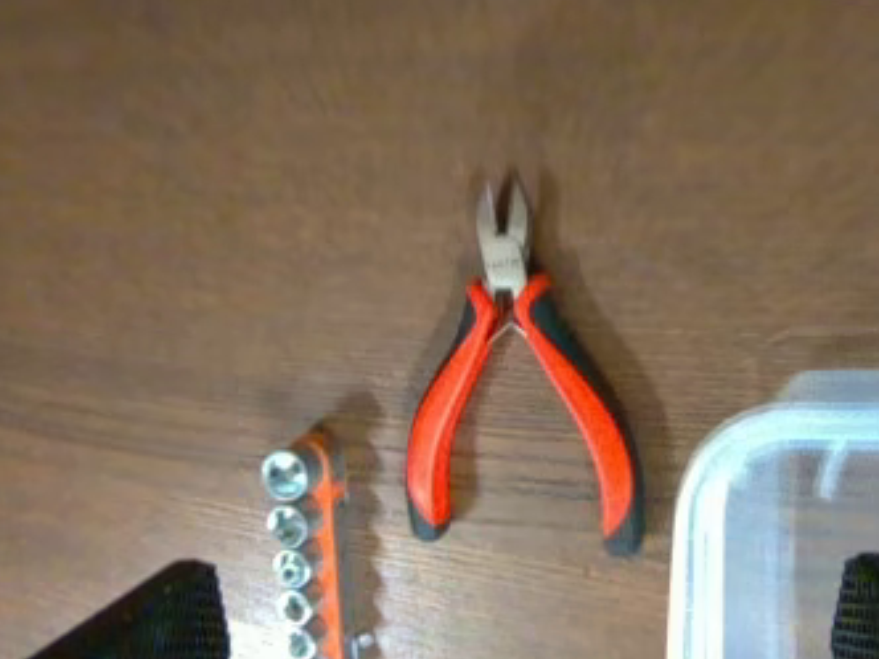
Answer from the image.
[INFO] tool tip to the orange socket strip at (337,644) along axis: 5.1 inches
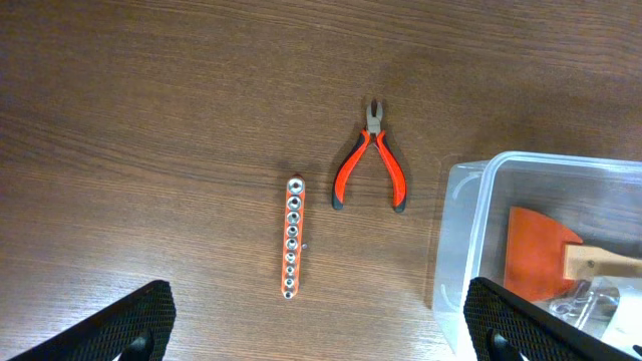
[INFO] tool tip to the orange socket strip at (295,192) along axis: 8.1 inches
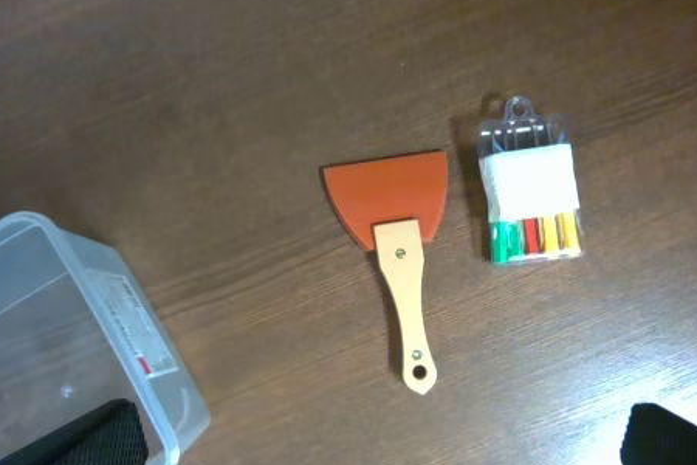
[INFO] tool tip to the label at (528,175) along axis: 11.2 inches
